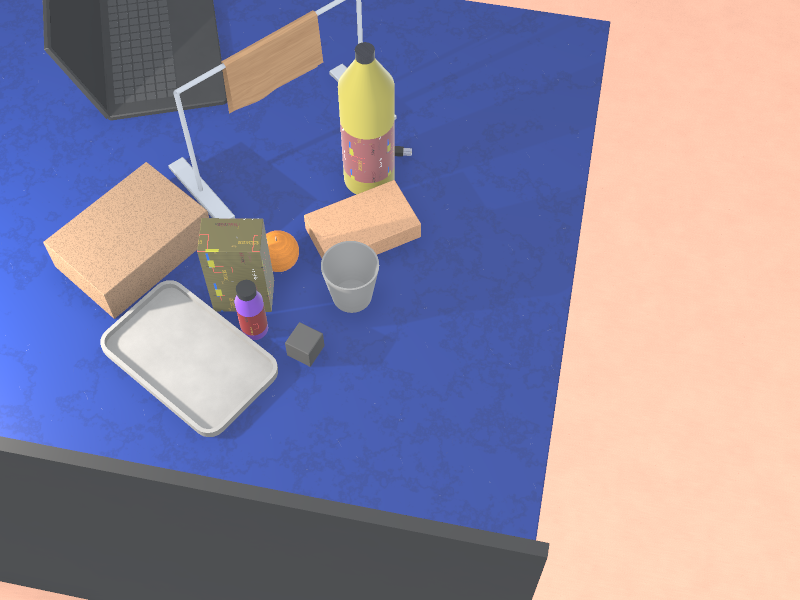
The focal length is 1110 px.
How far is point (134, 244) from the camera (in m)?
1.752
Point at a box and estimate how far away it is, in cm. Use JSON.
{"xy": [234, 259], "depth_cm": 164.2}
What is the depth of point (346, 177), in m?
1.880
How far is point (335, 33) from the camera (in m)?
2.087
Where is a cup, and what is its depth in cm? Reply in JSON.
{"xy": [350, 273], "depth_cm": 178.9}
